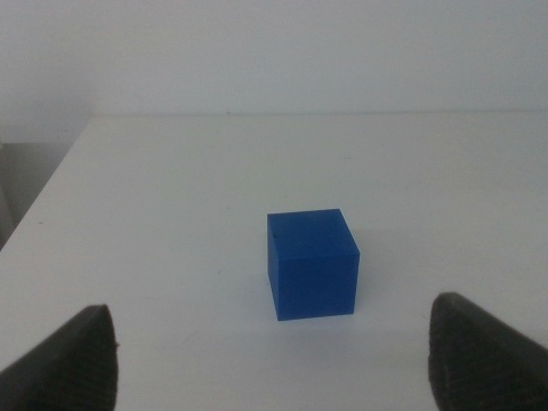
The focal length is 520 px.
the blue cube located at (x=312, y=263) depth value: 31.0 centimetres
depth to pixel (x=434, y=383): 11.8 centimetres
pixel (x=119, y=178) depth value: 50.6 centimetres
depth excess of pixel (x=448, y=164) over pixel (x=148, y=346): 20.8 centimetres
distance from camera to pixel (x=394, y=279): 37.4 centimetres
